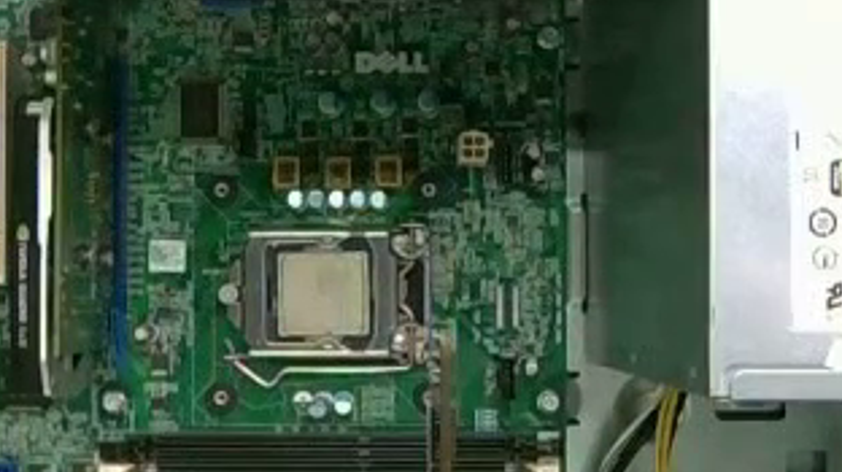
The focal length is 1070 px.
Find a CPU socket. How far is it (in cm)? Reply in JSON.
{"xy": [330, 295], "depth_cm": 38.2}
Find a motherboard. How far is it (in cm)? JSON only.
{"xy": [198, 225], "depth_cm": 38.8}
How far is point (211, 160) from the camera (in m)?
0.388
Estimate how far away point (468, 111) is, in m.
0.388
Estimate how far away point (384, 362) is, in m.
0.384
